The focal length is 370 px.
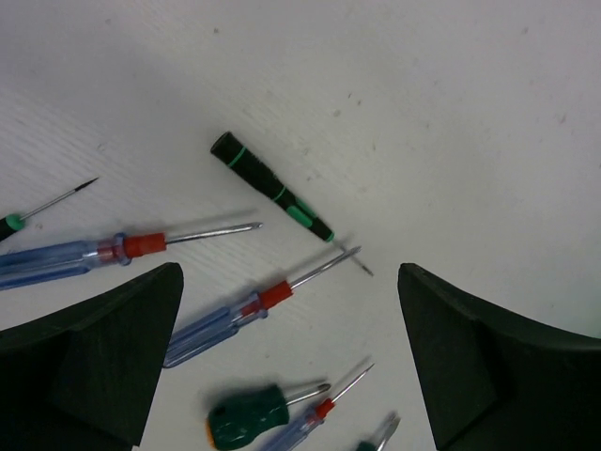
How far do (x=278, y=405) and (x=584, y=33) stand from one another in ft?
1.114

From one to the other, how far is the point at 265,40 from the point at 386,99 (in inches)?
3.26

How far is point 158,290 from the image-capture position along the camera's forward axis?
127mm

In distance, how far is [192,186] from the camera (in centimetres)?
22.3

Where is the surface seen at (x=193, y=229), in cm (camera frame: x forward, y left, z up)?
(23.2, 6.9, 0.1)

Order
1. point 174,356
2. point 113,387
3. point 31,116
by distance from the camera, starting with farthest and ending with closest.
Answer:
point 174,356, point 31,116, point 113,387

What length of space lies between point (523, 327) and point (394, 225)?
0.612ft

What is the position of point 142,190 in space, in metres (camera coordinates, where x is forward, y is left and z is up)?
(0.218, 0.096, 0.024)

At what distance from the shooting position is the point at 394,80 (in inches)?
9.10

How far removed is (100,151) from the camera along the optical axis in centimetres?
20.6

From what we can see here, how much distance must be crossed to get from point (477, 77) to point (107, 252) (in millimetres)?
259

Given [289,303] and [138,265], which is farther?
[289,303]

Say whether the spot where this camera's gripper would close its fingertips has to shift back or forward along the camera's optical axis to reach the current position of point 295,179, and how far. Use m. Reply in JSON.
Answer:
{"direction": "forward", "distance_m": 0.087}

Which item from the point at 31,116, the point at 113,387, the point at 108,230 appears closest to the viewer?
the point at 113,387

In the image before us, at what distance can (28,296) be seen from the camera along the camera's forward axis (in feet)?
0.730

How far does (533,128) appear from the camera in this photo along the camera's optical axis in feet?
0.871

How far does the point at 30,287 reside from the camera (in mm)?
221

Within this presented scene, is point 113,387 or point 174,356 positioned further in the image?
point 174,356

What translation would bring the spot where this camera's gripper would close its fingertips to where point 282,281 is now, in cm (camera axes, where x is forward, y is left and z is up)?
(10.1, 0.8, -1.8)

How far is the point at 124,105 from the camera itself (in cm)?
20.2

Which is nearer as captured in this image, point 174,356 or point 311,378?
point 174,356

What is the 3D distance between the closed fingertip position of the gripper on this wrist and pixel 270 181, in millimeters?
88

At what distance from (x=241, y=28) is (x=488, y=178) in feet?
0.653

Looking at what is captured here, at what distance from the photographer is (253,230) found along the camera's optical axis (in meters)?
0.241

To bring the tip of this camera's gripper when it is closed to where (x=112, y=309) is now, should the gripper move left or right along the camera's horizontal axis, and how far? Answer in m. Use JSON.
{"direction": "left", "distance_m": 0.045}

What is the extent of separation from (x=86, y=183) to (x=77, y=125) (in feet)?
0.106

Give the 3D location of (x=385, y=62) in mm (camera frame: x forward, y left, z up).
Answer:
(227, -51, 104)
